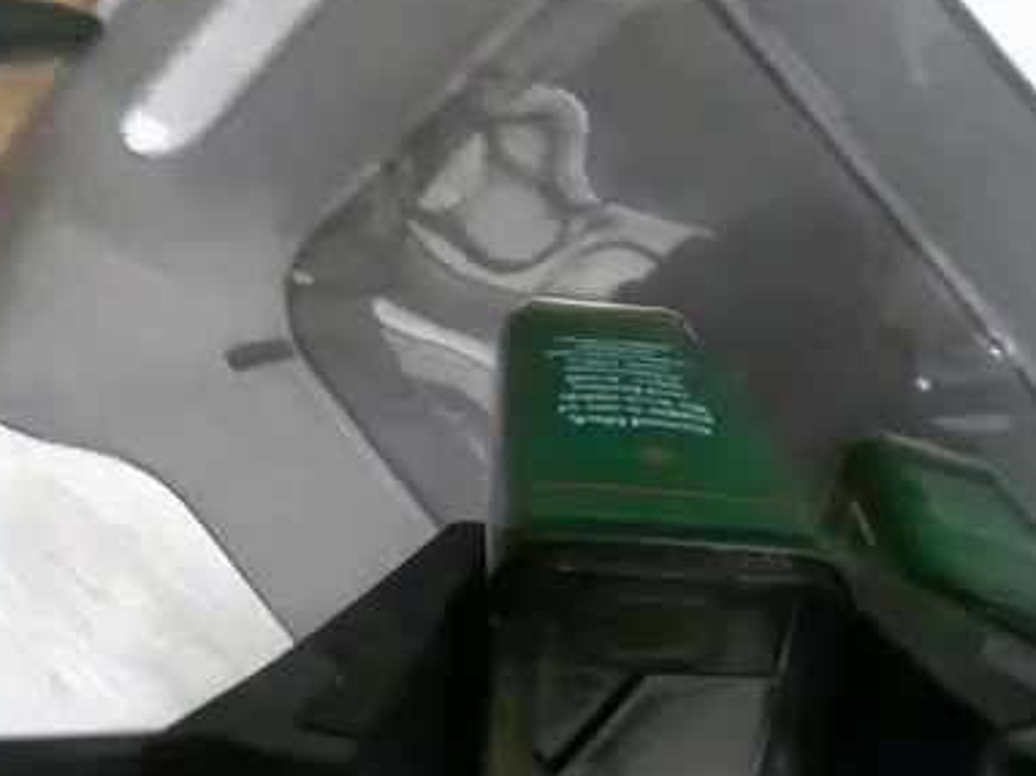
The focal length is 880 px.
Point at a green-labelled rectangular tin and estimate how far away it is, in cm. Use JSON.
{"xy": [633, 470], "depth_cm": 9.0}
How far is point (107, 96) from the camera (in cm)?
21.4
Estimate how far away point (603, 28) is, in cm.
18.2
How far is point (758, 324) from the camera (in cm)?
18.4
